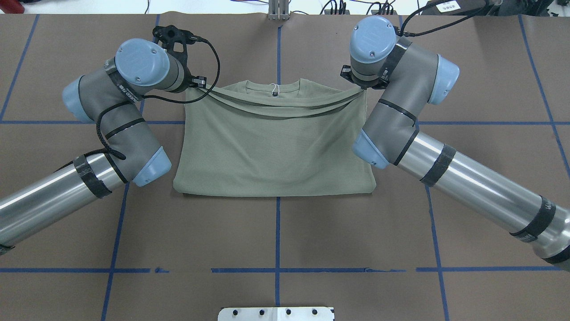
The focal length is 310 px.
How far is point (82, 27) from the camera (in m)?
1.019
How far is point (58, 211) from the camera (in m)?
0.509
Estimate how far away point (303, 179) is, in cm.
82.5
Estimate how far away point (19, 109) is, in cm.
89.8
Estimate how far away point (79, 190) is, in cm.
51.9
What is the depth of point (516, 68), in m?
0.977
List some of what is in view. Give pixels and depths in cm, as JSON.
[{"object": "aluminium frame post", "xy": [278, 10], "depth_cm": 99.0}, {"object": "red cylinder bottle", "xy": [8, 6], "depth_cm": 111.8}]
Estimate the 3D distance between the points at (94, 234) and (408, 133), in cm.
77.4
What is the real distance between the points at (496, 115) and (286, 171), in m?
0.645
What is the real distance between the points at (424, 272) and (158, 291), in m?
0.640
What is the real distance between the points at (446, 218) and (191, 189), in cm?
66.5
